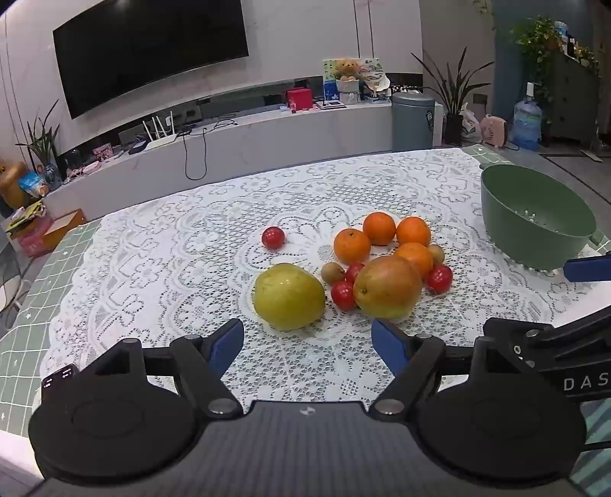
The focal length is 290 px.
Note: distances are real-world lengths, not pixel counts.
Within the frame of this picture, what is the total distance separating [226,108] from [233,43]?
1.527 ft

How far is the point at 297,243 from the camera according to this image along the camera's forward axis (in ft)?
1.303

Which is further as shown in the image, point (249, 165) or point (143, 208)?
point (249, 165)

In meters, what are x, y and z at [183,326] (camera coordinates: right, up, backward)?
(-0.144, -0.082, -0.304)

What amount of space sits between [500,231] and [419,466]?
1.169ft

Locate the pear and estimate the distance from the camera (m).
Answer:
[289,295], 0.257 m

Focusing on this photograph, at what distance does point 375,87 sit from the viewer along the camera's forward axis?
62.30 inches

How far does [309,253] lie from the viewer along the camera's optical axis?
0.375 m

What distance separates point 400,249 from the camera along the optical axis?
1.030 ft

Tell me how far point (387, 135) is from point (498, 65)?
139.9 centimetres

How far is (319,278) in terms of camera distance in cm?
33.9

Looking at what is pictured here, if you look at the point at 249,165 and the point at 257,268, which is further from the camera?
the point at 249,165

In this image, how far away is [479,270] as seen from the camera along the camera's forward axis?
316 mm

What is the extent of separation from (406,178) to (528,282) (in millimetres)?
310

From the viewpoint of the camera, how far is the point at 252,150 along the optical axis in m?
1.549

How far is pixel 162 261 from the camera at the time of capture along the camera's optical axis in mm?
403

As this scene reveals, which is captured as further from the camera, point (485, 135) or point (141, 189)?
point (485, 135)

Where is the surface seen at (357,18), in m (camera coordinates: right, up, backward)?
(0.323, 1.519, -1.339)
